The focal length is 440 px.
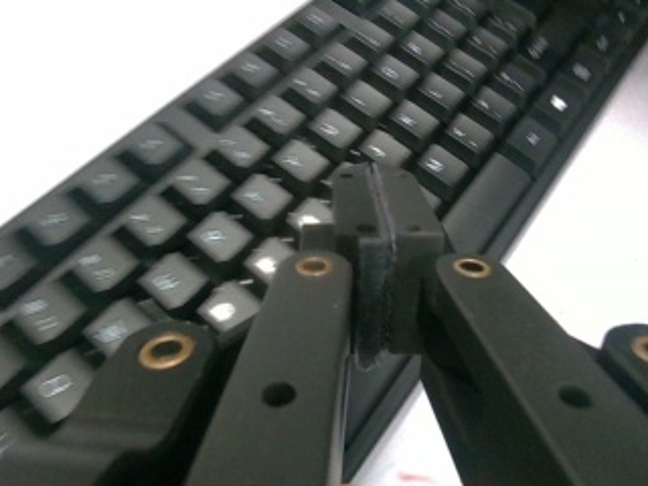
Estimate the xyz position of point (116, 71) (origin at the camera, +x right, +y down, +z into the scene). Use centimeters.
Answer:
(-8.9, -7.4, 19.1)

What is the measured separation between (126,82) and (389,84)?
0.365 ft

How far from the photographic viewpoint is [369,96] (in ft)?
0.538

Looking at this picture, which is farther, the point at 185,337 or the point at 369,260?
the point at 369,260

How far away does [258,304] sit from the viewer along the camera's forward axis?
12.8 centimetres

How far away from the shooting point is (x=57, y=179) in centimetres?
16.5

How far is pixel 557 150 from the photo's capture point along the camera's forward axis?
6.56 inches

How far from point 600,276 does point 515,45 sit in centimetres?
10.4

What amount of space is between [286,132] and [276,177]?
0.018 metres

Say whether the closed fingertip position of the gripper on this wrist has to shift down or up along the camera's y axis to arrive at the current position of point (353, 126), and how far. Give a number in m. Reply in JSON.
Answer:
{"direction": "up", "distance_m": 0.037}

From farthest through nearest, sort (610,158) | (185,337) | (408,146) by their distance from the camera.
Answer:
(610,158) > (408,146) > (185,337)

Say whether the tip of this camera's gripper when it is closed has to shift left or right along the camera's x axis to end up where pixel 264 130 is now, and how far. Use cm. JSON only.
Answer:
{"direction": "left", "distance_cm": 2.9}

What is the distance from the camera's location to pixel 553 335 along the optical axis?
2.41 inches

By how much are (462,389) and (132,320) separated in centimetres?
9.1

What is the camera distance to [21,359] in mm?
118

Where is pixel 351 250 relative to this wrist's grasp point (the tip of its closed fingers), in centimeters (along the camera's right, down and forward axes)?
(-0.3, 0.6, -2.1)

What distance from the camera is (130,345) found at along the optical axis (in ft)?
0.208

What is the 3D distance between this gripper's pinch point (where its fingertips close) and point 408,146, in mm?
62

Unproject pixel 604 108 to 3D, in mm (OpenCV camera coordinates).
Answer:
(118, -57, 180)

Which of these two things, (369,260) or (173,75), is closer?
(369,260)

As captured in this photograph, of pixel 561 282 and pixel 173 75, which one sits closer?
pixel 561 282

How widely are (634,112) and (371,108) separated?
0.133 metres

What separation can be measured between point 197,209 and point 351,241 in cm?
7.1

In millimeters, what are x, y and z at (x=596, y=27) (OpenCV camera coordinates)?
(124, -99, 195)

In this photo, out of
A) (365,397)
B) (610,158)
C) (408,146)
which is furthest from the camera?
(610,158)

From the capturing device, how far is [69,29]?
0.201 meters

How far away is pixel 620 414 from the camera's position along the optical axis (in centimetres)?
4.9
